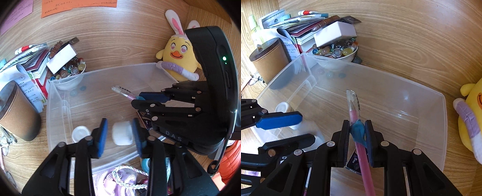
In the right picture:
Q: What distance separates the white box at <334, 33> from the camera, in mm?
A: 176 millimetres
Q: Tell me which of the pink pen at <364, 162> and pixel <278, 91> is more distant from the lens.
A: pixel <278, 91>
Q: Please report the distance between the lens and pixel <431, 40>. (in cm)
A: 16.4 centimetres
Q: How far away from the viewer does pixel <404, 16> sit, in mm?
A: 154 millimetres
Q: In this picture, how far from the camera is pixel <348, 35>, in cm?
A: 19.8 centimetres
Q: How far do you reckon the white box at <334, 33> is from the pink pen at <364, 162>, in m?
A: 0.216 metres
